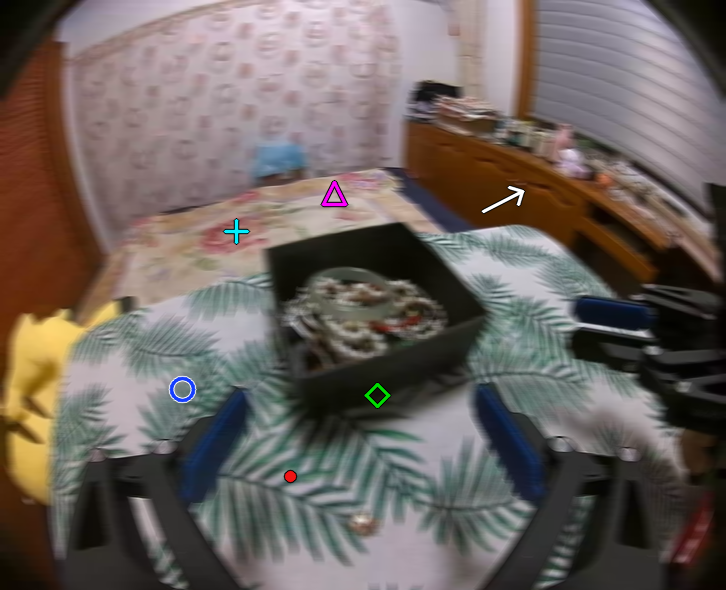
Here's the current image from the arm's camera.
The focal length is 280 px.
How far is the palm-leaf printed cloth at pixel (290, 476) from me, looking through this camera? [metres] 0.145 m
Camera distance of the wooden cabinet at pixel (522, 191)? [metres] 1.138 m
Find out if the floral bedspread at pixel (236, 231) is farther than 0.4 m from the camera Yes
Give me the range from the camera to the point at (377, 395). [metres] 0.181 m
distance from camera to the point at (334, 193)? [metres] 1.155 m
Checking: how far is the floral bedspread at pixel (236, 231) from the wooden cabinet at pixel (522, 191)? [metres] 1.313 m
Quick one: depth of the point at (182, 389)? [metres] 0.181 m
